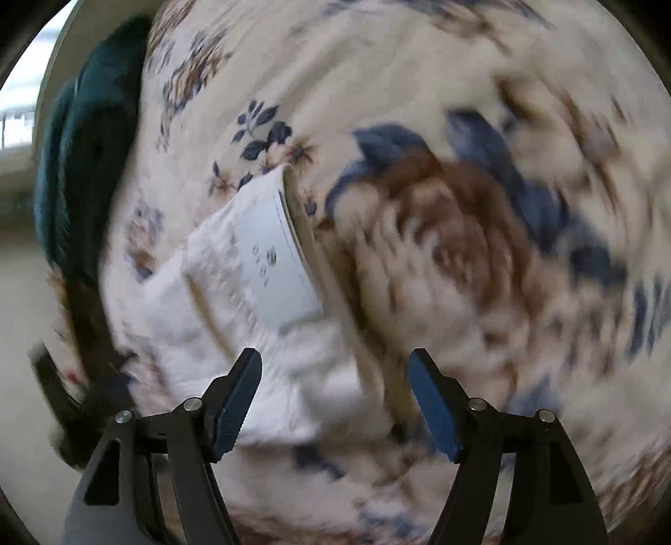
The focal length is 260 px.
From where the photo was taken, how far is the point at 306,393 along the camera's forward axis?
0.142m

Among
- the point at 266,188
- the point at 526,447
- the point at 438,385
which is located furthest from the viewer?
the point at 266,188

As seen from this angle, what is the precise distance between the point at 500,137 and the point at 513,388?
14.4 centimetres

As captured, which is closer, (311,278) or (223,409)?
(223,409)

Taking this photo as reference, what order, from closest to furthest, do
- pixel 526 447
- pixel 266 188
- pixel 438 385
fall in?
pixel 526 447, pixel 438 385, pixel 266 188

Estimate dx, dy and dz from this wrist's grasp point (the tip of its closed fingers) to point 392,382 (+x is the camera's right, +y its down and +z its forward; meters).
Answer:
(0.037, 0.027, 0.028)

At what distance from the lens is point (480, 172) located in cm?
11.4

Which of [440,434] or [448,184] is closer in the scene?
[440,434]

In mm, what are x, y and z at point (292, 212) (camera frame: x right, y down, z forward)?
(-19, -34, 117)

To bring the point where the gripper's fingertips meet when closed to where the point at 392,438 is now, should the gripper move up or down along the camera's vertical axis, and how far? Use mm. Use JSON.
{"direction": "down", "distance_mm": 75}

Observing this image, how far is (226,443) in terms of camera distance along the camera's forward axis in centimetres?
6.6

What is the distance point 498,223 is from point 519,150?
0.149ft

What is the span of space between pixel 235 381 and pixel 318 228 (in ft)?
0.372

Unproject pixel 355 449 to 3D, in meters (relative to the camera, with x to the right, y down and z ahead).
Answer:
(0.018, 0.131, 0.178)

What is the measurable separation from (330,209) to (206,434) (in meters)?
0.142

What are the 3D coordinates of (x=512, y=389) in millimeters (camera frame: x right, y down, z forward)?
(107, 62, 118)

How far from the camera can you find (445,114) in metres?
0.116

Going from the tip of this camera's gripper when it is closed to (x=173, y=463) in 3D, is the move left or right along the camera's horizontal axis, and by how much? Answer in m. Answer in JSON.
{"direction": "left", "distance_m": 0.042}

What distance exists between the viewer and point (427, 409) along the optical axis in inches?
3.38

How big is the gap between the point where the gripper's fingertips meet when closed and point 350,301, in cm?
4.4

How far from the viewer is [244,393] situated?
0.293ft

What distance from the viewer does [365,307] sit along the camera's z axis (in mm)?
160

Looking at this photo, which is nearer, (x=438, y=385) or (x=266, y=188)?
(x=438, y=385)

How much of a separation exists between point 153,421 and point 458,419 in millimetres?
98

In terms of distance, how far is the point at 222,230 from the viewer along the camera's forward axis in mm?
143

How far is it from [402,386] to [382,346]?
0.030 m

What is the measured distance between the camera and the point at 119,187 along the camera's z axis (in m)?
0.348
